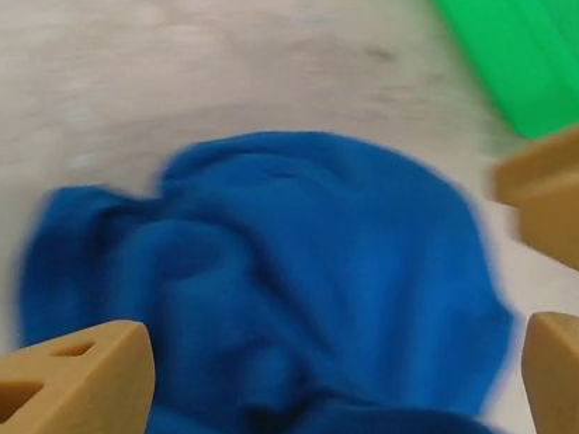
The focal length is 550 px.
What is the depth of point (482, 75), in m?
0.56
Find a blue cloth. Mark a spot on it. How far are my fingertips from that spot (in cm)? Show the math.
Where the fingertips would meet: pixel (333, 340), depth ≈ 9.4 cm
Blue cloth: pixel (293, 273), depth ≈ 19.5 cm
Ahead = object depth − fingertip depth = 19.5 − 9.4 = 10.1 cm
Right of the fingertips ≈ -1.4 cm
Down from the fingertips ≈ 1.3 cm
Total distance = √(ahead² + right² + down²) = √(10.1² + (-1.4)² + 1.3²) = 10.3 cm
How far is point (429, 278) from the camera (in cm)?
23.5
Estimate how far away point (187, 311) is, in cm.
17.9
